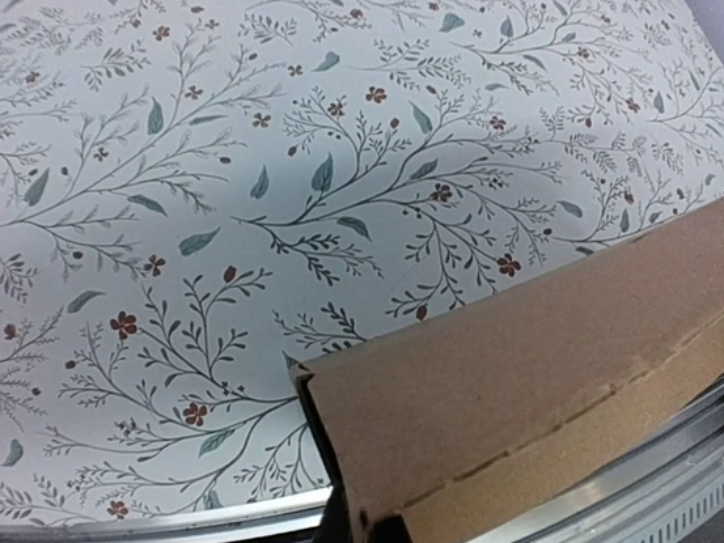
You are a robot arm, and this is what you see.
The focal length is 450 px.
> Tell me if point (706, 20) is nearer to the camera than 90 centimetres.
Yes
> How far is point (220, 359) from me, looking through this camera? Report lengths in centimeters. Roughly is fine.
28 centimetres
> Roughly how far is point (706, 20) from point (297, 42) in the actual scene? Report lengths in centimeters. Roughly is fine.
63 centimetres
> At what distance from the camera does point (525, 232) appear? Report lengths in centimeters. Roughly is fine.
33 centimetres
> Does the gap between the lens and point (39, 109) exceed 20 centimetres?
Yes
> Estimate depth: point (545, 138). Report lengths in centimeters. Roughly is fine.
35 centimetres
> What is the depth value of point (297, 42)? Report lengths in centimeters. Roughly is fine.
34 centimetres
